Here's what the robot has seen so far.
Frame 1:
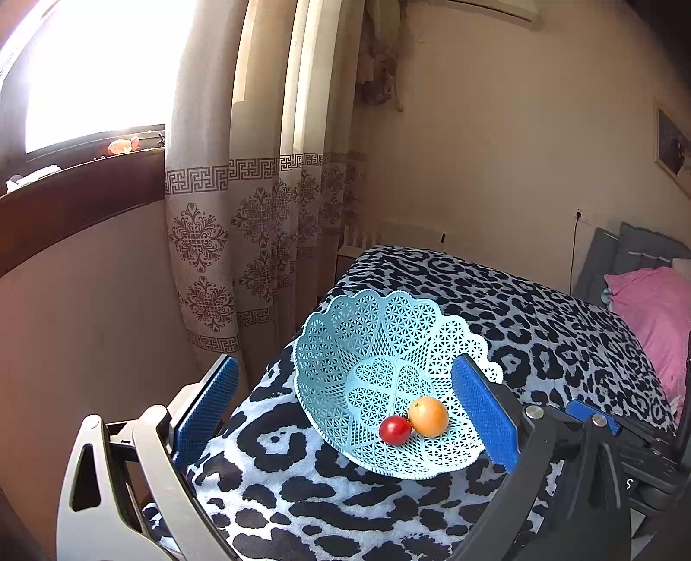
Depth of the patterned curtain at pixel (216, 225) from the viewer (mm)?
479
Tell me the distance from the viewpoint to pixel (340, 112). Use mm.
1056
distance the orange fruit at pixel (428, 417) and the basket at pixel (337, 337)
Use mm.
130
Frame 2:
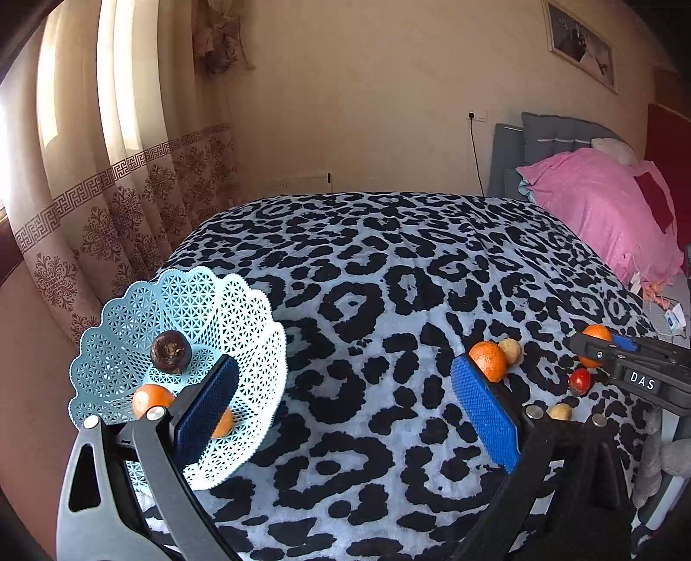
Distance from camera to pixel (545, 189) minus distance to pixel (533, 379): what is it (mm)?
935
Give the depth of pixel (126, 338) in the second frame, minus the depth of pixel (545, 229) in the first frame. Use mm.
-1146
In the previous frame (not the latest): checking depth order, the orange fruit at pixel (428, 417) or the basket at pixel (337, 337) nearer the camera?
orange fruit
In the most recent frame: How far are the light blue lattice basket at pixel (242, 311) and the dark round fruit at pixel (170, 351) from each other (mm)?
81
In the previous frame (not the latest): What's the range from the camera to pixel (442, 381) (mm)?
281
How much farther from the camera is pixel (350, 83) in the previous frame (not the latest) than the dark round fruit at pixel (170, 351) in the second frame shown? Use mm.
817
